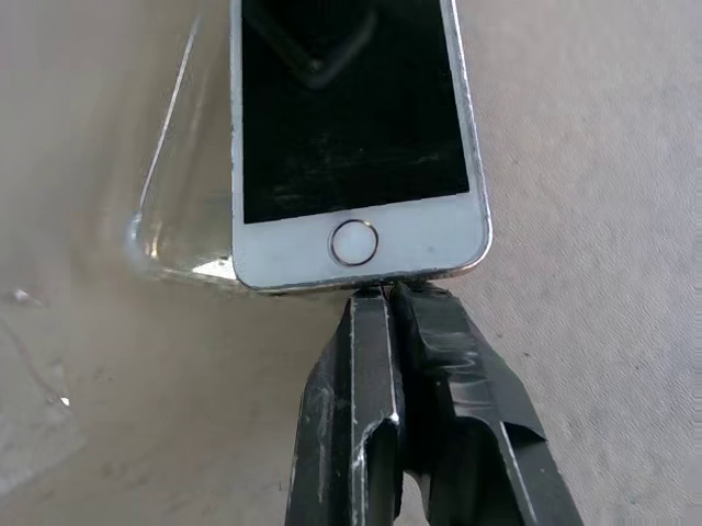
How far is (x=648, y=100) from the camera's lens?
4.50 inches

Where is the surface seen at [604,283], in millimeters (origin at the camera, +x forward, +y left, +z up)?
(105, -63, -5)

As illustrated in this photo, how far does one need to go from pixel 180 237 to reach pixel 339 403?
3.22 inches

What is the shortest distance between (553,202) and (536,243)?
12 mm

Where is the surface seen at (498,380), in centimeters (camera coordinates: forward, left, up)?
(6.3, -2.2, -1.7)

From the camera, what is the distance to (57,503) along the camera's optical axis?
0.363ft

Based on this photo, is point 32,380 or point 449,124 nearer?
point 449,124

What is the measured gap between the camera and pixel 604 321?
0.10 metres

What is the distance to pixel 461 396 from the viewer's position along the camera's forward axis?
0.196 ft

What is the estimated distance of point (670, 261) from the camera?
0.10 m

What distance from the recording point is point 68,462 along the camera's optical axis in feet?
0.37

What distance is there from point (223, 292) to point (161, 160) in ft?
0.15

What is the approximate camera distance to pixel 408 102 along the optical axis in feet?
0.32

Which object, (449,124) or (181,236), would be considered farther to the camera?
(181,236)

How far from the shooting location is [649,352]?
0.10 m

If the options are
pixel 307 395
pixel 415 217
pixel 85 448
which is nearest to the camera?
pixel 307 395

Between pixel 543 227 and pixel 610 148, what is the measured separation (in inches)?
1.12

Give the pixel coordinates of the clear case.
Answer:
(181, 197)
